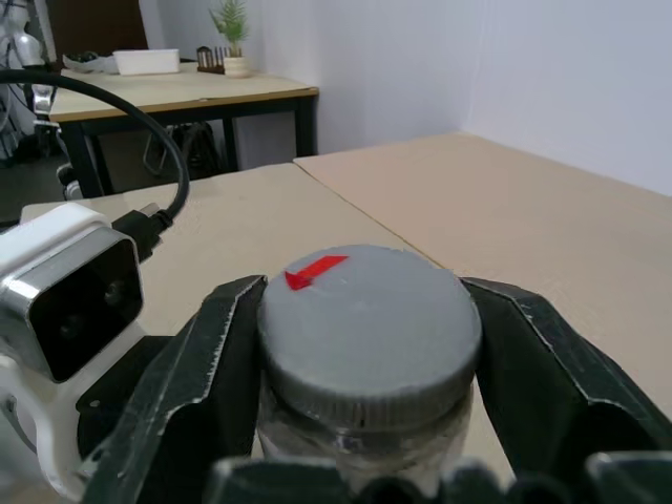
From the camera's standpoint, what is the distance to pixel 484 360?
8.5 cm

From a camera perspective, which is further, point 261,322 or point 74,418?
point 74,418

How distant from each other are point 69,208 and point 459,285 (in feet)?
0.403

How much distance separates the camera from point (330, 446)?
0.249 feet

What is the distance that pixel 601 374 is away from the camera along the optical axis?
0.200 ft

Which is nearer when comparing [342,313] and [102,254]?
[342,313]

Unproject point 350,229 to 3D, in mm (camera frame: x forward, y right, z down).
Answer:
(505, 25, -25)

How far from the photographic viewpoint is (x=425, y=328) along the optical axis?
0.081 meters

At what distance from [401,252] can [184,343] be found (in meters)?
0.055

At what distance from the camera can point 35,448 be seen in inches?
5.42

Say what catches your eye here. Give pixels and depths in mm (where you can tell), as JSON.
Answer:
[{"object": "lid", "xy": [368, 327], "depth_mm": 81}, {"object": "white tray", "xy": [158, 61]}, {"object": "small potted plant", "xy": [232, 30]}]

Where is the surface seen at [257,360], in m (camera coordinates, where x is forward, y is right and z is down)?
(0.084, -0.014, 0.022)

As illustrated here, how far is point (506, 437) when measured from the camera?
0.077 m

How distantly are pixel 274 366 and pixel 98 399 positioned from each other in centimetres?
9.8

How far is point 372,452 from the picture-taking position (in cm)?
7.4

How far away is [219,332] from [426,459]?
45 mm

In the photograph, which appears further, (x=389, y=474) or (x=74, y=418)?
(x=74, y=418)

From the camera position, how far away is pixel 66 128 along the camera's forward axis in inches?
42.31
